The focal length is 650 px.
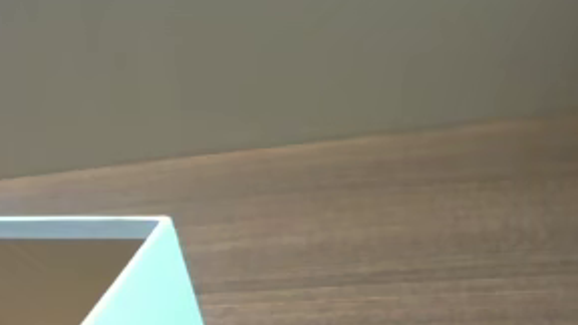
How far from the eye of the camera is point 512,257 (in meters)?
0.418

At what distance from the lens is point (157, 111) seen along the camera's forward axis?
25.11 inches

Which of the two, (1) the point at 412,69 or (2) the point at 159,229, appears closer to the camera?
(2) the point at 159,229

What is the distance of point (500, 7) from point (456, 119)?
111 mm

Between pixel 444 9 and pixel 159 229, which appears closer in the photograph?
pixel 159 229

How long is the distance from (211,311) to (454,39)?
0.321 m

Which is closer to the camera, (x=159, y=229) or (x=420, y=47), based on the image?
(x=159, y=229)

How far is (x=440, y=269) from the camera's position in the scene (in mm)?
421

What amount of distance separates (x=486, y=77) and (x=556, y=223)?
189mm

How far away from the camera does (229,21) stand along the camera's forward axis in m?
0.587

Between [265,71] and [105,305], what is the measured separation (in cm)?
36.5

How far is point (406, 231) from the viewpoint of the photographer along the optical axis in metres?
0.467

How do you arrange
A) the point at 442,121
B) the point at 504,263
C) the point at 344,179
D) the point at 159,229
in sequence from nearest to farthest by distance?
the point at 159,229
the point at 504,263
the point at 344,179
the point at 442,121

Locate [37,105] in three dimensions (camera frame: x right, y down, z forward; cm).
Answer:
(-25.0, -5.7, 65.0)

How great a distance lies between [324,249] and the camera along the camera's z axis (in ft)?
1.523

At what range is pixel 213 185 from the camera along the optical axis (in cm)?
59.0

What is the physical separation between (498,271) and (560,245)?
1.90 inches

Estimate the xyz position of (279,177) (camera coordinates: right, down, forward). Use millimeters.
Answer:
(-8, 13, 579)

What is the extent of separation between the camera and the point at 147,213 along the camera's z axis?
56.6cm

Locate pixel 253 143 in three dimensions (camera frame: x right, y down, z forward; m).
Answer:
(-0.034, -0.019, 0.644)

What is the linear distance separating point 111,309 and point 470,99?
0.420m

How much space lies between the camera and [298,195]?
54.5 cm

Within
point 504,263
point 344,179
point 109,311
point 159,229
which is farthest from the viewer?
point 344,179
